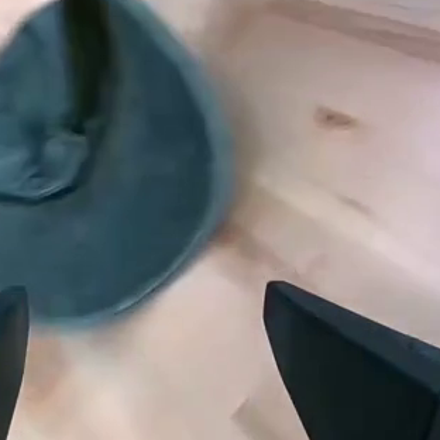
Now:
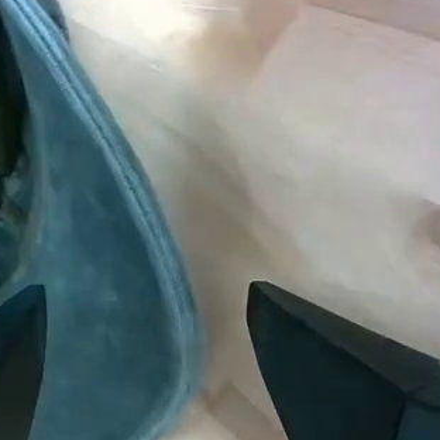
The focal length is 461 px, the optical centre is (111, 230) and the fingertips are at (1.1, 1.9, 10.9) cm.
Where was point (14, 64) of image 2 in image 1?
[114, 39]
